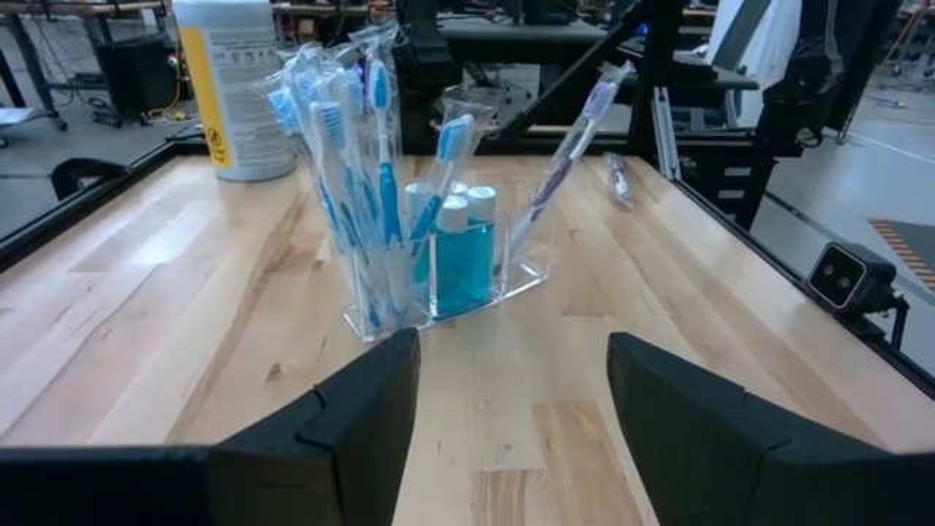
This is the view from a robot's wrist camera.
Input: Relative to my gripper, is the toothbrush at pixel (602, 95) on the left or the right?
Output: right
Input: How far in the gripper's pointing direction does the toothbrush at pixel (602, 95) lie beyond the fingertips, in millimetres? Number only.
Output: 330
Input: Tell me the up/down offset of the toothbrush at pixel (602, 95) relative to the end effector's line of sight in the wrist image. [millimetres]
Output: 56 up
